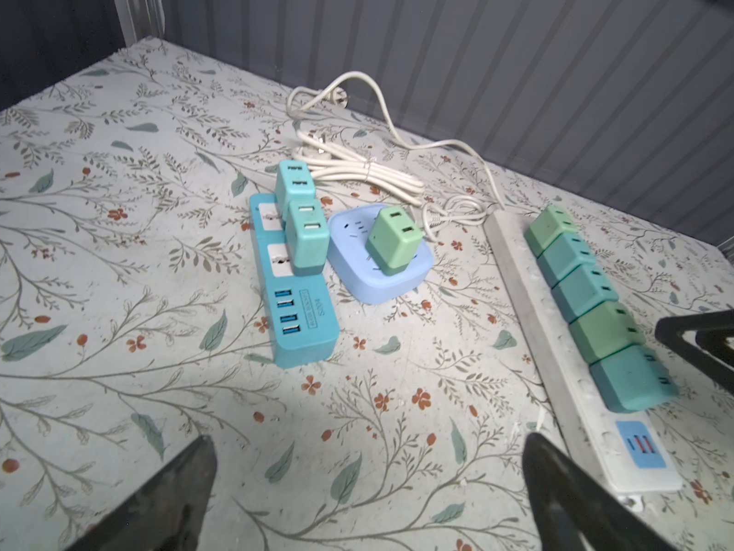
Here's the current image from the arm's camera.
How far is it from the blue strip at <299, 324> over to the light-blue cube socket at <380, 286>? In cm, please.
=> about 8.3 cm
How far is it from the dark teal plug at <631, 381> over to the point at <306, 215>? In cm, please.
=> about 29.5 cm
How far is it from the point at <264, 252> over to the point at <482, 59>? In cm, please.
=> about 46.8 cm
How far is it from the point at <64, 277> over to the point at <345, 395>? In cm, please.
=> about 23.1 cm
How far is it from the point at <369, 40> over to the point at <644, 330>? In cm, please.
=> about 56.0 cm
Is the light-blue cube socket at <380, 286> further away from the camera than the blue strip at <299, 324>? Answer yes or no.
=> yes
